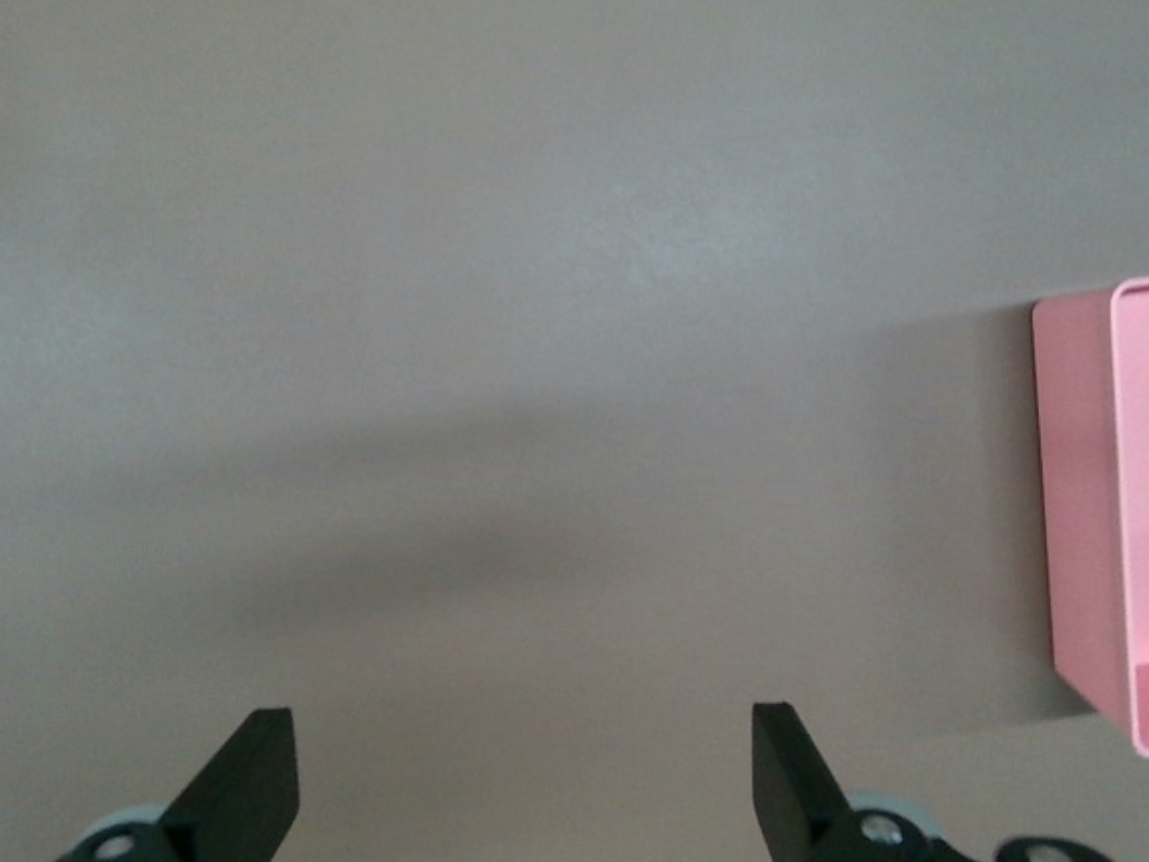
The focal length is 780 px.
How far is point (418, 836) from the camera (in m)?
0.63
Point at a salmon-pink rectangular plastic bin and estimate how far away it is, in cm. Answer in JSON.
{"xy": [1123, 604], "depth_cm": 50.8}
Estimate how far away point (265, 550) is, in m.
0.59
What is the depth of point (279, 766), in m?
0.14
